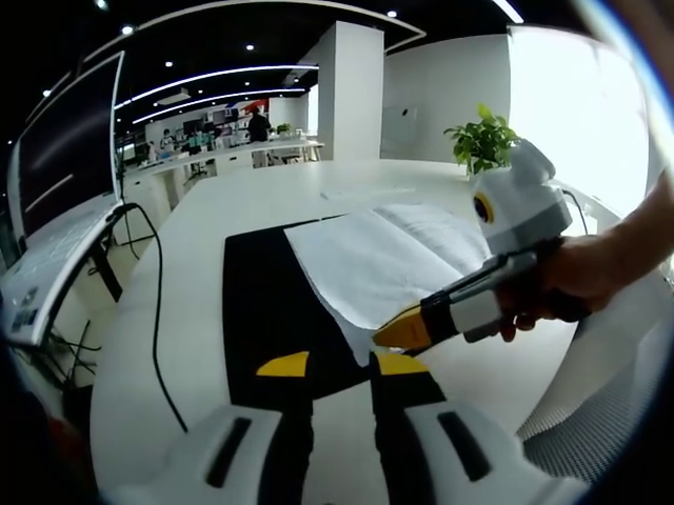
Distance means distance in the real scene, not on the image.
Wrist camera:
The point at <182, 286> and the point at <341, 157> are 2.9 metres apart.
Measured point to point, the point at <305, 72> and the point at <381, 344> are 7.1 metres apart.
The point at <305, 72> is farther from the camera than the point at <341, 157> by 2.0 metres.
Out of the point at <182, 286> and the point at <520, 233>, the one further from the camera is the point at <182, 286>.
